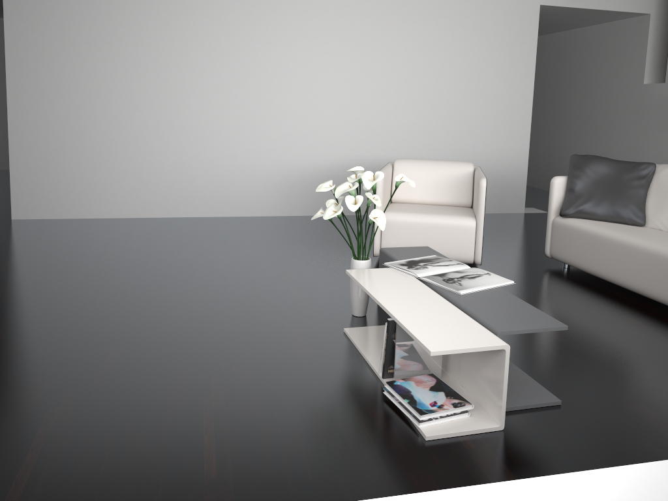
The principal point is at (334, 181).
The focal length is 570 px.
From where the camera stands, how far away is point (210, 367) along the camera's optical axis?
7.93 feet

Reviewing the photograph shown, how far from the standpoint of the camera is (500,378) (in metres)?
2.00

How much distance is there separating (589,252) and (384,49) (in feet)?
9.71

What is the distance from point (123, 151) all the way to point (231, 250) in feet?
5.78

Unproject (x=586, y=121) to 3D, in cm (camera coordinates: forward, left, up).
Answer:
(753, -331, 79)

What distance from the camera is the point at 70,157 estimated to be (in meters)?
5.27

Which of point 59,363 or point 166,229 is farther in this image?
point 166,229

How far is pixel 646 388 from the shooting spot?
235 cm

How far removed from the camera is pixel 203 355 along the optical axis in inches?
99.8

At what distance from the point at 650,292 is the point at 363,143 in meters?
3.17

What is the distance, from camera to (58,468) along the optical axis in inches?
67.9

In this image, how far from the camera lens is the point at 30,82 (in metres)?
5.11

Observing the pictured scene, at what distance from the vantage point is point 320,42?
18.6ft

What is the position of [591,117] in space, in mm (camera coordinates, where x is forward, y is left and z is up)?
(7448, -3337, 828)

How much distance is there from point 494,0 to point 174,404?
208 inches

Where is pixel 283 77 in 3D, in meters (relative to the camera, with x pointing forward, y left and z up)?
(5.62, 0.49, 1.02)

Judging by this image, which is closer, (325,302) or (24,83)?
(325,302)

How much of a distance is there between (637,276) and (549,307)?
58 centimetres

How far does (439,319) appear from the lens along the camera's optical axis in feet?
7.16

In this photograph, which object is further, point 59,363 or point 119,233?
point 119,233

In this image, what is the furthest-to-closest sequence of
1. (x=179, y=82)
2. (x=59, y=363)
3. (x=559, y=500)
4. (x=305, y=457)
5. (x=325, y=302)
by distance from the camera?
(x=179, y=82)
(x=325, y=302)
(x=59, y=363)
(x=305, y=457)
(x=559, y=500)

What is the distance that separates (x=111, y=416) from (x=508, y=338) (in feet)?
6.02

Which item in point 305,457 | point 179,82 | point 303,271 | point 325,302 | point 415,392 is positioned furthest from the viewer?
point 179,82
